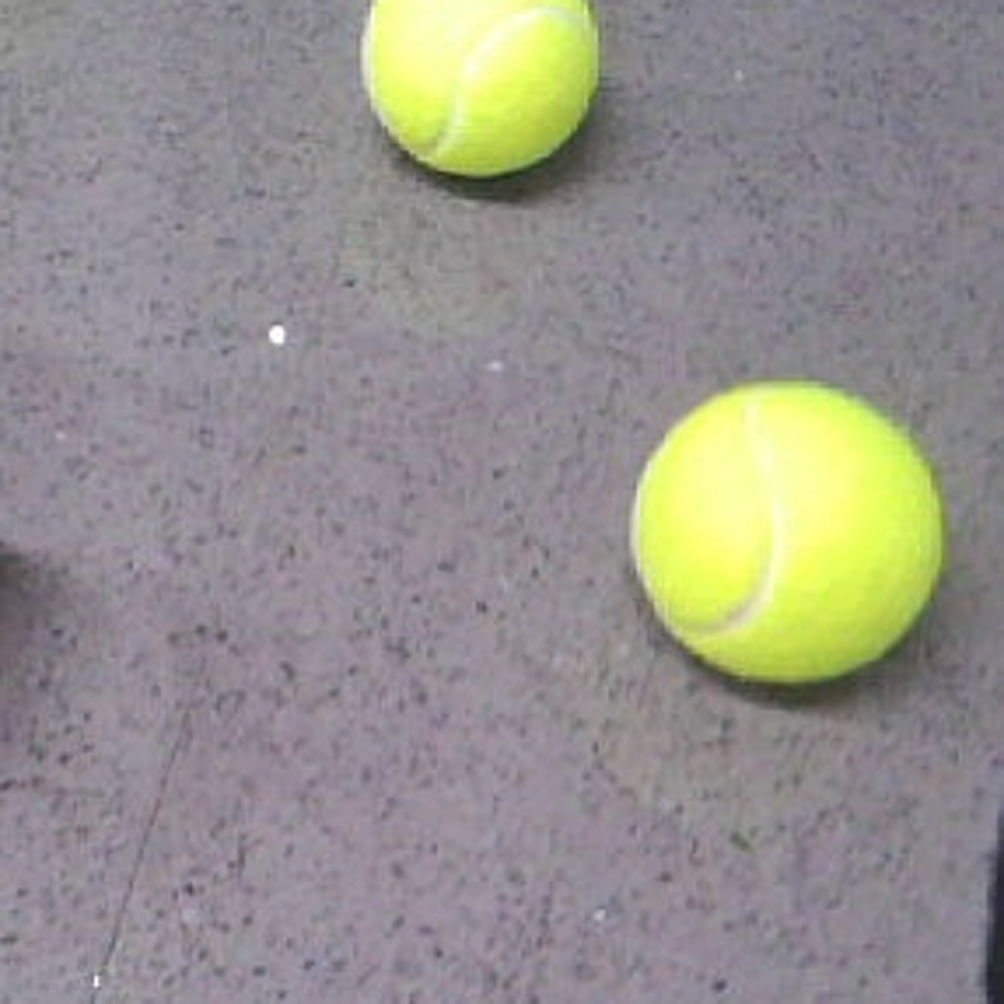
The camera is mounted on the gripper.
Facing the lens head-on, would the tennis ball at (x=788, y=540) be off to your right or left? left
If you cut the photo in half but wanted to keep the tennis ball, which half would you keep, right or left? right
